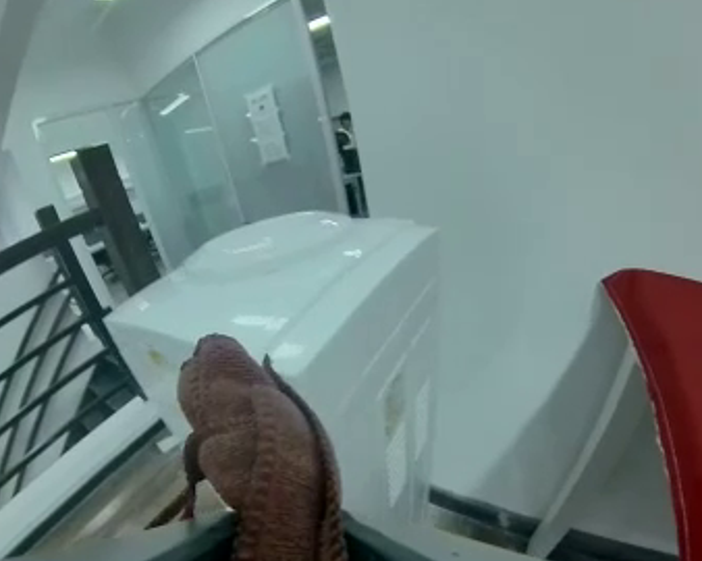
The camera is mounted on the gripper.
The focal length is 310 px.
Operator: In terms of distance to the camera, which is greater: the spot at pixel 185,196 or the cloth at 252,445?
Robot: the spot at pixel 185,196
Operator: What distance separates the spot at pixel 204,100 from the camera in m? A rough figure will do.
Robot: 3.0 metres
Operator: Depth to the spot at pixel 121,117, please. Give it in m. A rough figure will do.
Robot: 3.3 metres
Operator: depth from camera for the spot at pixel 383,117
Give it in m. A rough figure will do.
Robot: 0.5 metres
Operator: Compute the depth of the spot at pixel 3,300 in camera coordinates. Give it in m. A rough figure will do.
Robot: 1.5 metres
Operator: Which has the lower depth value, the spot at pixel 293,177 or the spot at pixel 131,250?
Robot: the spot at pixel 131,250
Operator: how far is the spot at pixel 3,300 from the cloth at 252,445 in real life
Give it in m. A rough figure will do.
Robot: 2.9 metres
